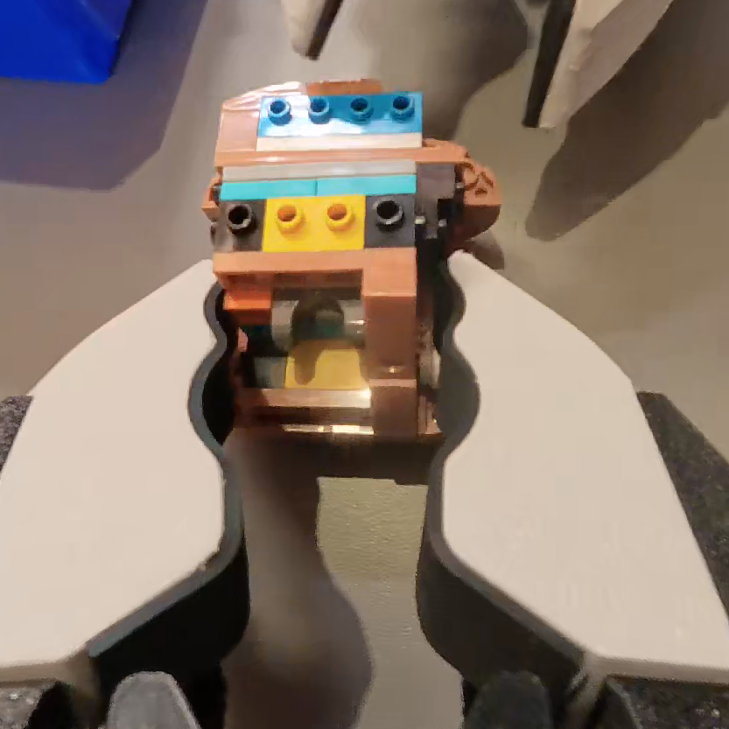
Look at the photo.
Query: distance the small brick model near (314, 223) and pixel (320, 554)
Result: approx. 7.3 centimeters
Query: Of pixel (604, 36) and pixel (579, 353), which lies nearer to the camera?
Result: pixel (579, 353)
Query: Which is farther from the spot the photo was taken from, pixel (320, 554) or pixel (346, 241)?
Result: pixel (320, 554)
